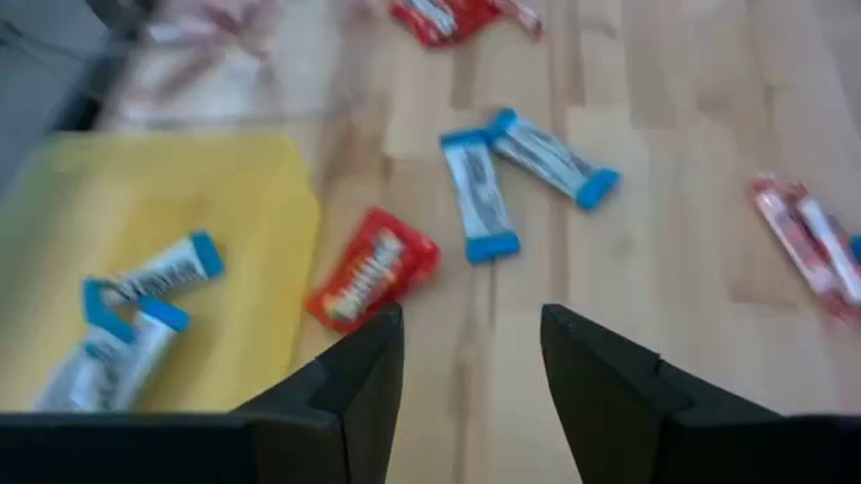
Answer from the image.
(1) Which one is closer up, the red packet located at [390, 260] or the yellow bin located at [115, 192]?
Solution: The red packet.
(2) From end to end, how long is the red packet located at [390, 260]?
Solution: Approx. 7.7 centimeters.
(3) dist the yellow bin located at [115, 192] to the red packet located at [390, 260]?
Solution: Approx. 22.5 centimeters.
